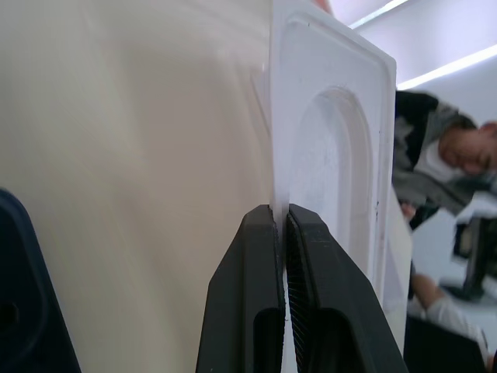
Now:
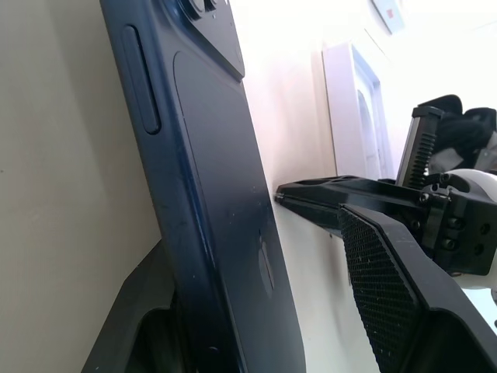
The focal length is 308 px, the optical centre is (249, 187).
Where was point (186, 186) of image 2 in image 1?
moved
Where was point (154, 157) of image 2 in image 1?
moved
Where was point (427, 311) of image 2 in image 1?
on the gripper
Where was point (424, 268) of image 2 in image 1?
on the gripper
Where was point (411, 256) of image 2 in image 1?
on the gripper
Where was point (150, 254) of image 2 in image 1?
on the gripper
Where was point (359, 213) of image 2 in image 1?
on the gripper
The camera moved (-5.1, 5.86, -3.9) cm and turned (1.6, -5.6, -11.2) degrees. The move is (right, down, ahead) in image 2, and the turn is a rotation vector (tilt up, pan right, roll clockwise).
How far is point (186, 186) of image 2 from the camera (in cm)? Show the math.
In image 1: it moved, so can't triangulate
Depth ≈ 6.0 cm
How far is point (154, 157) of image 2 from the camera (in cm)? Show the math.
In image 1: it moved, so can't triangulate
Depth ≈ 6.0 cm
